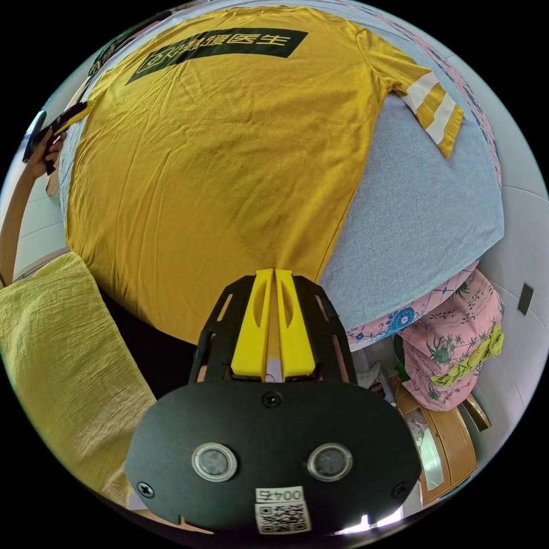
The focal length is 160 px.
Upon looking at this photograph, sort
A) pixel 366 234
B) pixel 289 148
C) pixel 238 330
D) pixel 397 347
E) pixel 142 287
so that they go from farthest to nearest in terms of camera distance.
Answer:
pixel 397 347 > pixel 142 287 > pixel 366 234 > pixel 289 148 > pixel 238 330

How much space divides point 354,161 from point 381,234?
9.5 centimetres

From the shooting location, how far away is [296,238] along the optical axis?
0.177 meters

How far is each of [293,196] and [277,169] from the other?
1.36 inches

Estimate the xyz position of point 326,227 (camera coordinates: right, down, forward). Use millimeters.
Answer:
(57, -56, 171)

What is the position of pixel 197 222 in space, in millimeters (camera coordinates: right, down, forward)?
(-95, -67, 174)

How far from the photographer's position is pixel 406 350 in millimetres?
899

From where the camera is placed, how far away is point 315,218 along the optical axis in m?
0.168

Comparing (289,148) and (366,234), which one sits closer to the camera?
(289,148)

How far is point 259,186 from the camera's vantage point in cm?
15.8

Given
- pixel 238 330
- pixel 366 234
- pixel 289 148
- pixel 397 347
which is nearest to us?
pixel 238 330

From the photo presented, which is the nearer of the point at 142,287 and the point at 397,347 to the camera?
the point at 142,287

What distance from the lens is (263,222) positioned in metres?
0.172

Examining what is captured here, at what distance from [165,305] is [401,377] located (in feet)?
8.159

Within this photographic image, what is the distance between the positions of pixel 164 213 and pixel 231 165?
10.6 cm

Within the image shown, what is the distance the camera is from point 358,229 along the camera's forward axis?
17.3cm

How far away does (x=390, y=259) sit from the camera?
0.185m

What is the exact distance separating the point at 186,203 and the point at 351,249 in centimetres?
21.1

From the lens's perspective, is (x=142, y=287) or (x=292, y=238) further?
(x=142, y=287)

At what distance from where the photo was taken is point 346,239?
17.8 cm

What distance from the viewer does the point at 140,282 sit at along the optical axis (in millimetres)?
208

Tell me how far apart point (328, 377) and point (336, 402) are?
0.044 ft

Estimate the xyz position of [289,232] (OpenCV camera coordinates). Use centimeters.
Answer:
(1.5, -5.1, 17.5)
